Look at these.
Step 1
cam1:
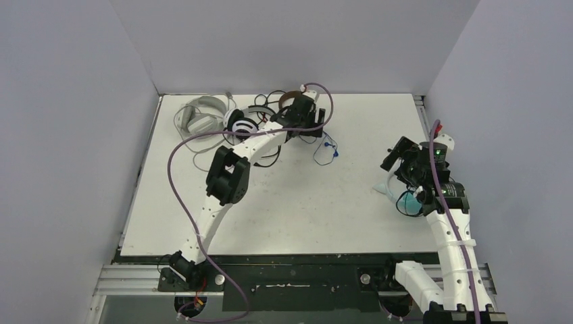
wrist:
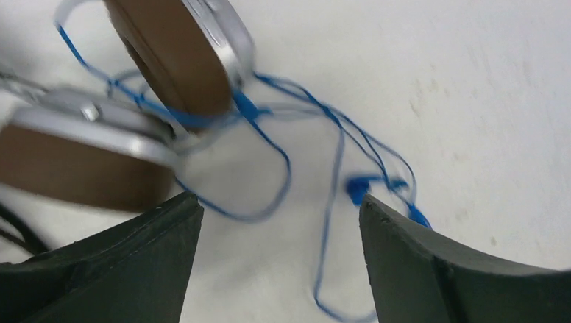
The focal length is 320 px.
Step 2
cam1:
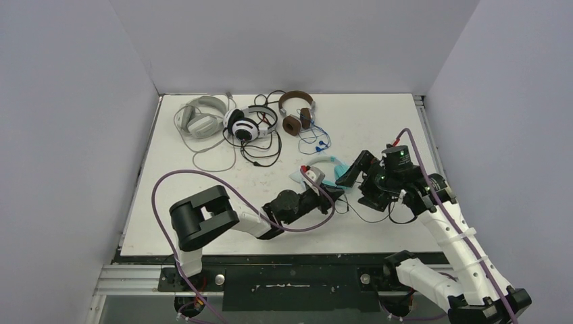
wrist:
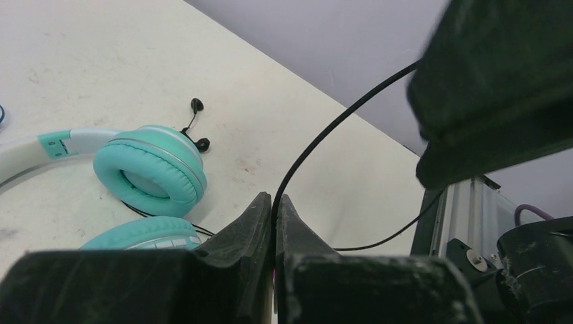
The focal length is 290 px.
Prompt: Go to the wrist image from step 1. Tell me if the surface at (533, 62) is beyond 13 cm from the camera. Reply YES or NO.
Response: YES.

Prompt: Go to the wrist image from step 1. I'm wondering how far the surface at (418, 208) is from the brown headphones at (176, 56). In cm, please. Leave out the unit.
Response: 19.1

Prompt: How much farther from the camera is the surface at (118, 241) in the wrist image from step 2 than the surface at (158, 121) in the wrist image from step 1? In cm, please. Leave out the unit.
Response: 3.1

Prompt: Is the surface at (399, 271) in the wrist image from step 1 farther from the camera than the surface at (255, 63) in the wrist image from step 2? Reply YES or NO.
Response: NO.

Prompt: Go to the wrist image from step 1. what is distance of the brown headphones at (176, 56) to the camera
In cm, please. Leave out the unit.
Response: 12.6

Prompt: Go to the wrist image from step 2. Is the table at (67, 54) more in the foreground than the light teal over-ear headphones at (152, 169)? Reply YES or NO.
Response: NO.

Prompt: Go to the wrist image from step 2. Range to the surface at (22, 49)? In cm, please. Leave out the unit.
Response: 34.1

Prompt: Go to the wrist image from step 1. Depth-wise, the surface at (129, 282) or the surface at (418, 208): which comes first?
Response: surface at (129, 282)

